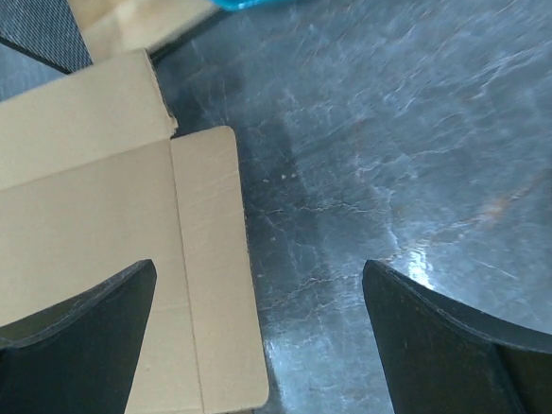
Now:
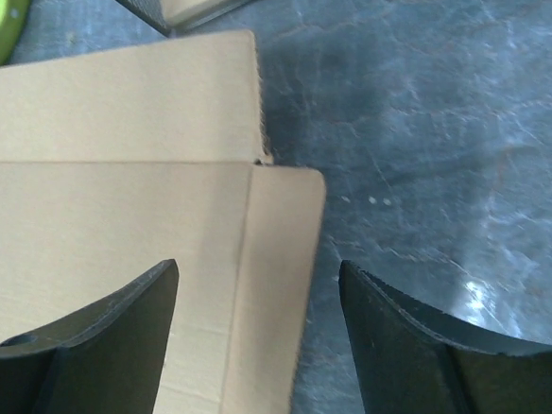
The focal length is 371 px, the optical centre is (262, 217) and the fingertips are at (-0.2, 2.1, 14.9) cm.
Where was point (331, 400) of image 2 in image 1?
[291, 327]
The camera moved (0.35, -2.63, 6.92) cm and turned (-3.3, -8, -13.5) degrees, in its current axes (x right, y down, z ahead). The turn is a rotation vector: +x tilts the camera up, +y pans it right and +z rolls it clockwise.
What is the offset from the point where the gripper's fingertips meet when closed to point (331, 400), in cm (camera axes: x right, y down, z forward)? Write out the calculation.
Same point in image 1: (291, 327)
Lens distortion: small
Corrected for the turn = (291, 327) rotated by (3.3, 8, 13.5) degrees = (318, 316)
Disparity in y = 316 - 400 = -84 px
Pixels from centre = 316 - 217 = 99 px
Depth = (focal length * move down - pixels from centre * move ahead) / disparity = (371 * (-2.63) - 99 * 6.92) / (-84) = (-975.73 - 685.08) / (-84) = -1660.81 / (-84) = 19.8 cm
Right of the camera = (x - centre x) * depth / focal length = (331 - 262) * 19.8 / 371 = 3.7 cm
Down from the camera = (y - centre y) * depth / focal length = (400 - 217) * 19.8 / 371 = 9.8 cm
Offset = (right, down, depth) - fingertips = (3.7, 9.8, 19.8) - (-0.2, 2.1, 14.9) = (3.9, 7.7, 4.9) cm
Between the fingers? no
